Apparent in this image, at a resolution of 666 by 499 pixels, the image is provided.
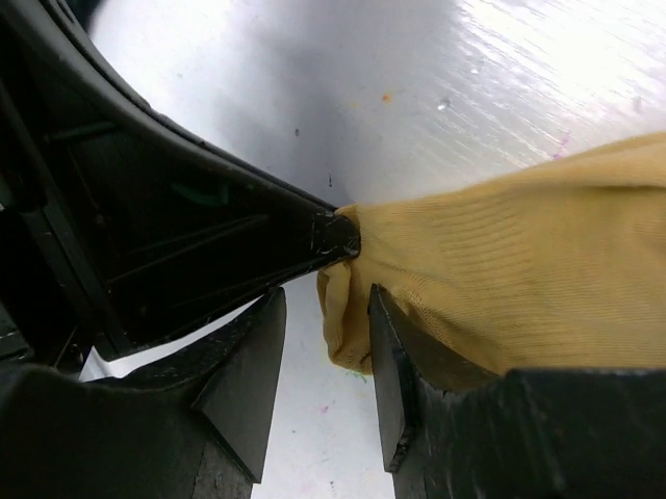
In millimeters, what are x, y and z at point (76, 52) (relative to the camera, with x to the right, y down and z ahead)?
(-67, -49, 102)

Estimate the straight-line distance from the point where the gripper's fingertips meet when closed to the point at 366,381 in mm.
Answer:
43

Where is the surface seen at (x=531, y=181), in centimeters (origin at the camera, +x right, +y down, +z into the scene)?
(5.0, -1.7, 10.6)

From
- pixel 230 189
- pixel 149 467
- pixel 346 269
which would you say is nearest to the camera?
pixel 149 467

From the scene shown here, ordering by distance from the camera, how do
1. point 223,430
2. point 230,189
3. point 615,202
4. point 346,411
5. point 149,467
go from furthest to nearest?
1. point 346,411
2. point 230,189
3. point 615,202
4. point 223,430
5. point 149,467

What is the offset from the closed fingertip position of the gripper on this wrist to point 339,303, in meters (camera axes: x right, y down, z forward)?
(0.005, 0.002, 0.002)

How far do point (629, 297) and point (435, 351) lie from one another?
2.02 inches

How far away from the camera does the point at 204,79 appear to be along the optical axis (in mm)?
197

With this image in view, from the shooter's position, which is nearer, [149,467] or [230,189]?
[149,467]

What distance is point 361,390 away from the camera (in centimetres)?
16.9

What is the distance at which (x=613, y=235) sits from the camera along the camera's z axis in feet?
0.321

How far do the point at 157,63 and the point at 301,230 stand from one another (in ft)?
0.501

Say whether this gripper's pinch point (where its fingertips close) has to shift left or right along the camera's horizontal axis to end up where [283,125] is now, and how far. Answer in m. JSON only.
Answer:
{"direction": "left", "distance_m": 0.019}

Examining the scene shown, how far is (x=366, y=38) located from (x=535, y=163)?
0.070 metres

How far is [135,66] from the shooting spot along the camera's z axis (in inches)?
9.21

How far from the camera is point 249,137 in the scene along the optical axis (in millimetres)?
184

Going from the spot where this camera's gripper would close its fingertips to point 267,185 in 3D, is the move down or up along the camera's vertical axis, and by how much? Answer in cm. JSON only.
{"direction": "up", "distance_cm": 3.7}

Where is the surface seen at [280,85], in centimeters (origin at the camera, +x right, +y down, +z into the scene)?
(-2.5, -6.6, 16.7)

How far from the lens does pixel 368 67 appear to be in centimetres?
14.0

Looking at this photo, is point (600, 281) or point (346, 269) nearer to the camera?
point (600, 281)

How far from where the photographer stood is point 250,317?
0.362 feet

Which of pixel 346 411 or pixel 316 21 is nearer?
pixel 316 21

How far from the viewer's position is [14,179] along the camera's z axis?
9.0 centimetres

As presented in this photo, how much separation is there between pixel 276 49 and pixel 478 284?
121mm

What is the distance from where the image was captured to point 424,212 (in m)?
0.126

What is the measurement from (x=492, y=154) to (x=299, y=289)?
10.0 centimetres
